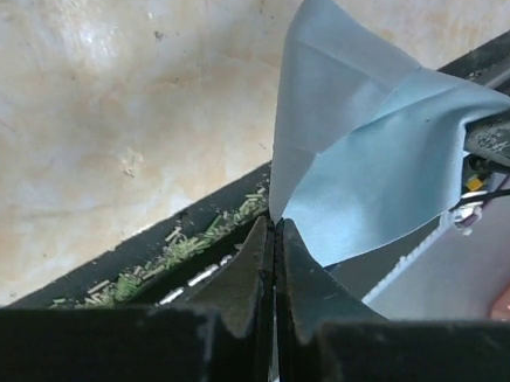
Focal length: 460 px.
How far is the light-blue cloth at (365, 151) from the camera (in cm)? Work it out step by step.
Actual size ~ 7.8 cm
Edges: (279, 103), (455, 202)
Size in the image = sqrt((455 - 279)**2 + (202 - 103)**2) = 202 px
Depth = focal length * actual size / size in the image = 460 * 7.8 / 202 = 17.8 cm
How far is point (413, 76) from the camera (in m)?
0.170
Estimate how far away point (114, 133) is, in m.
0.196
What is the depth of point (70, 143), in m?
0.185
